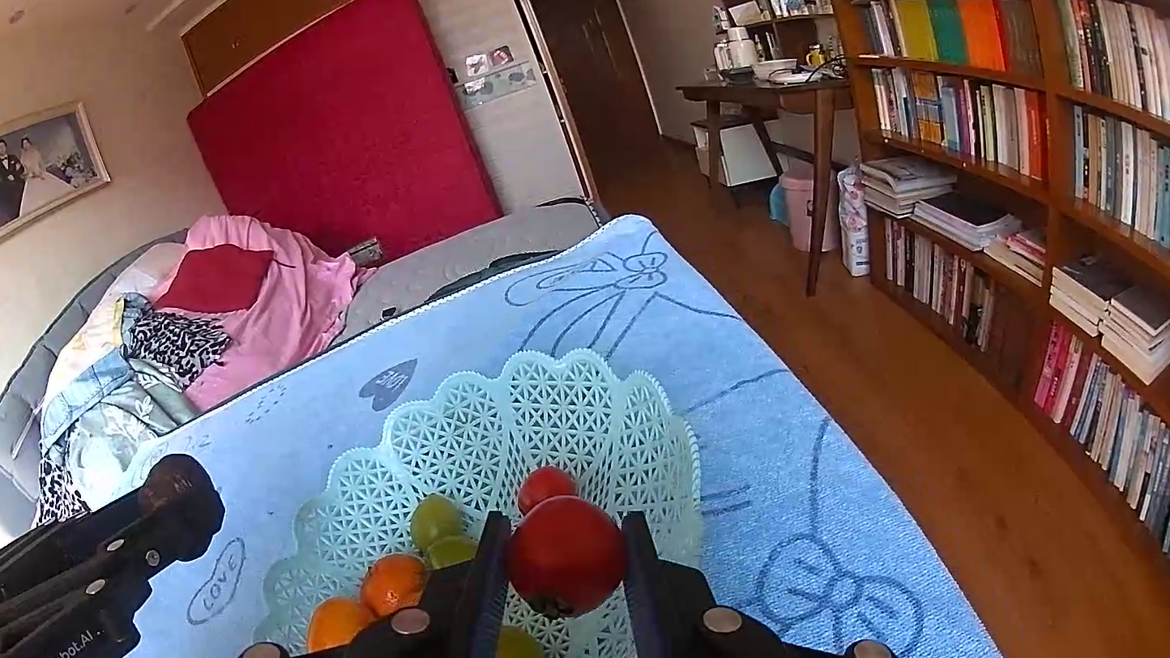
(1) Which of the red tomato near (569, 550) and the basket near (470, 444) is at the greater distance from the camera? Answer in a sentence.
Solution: Of the red tomato near (569, 550) and the basket near (470, 444), the camera is farther from the basket.
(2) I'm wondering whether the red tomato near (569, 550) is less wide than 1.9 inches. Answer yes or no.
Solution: Yes.
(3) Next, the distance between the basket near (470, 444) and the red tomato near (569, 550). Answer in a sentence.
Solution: The 3D distance between the basket near (470, 444) and the red tomato near (569, 550) comes to 17.7 centimeters.
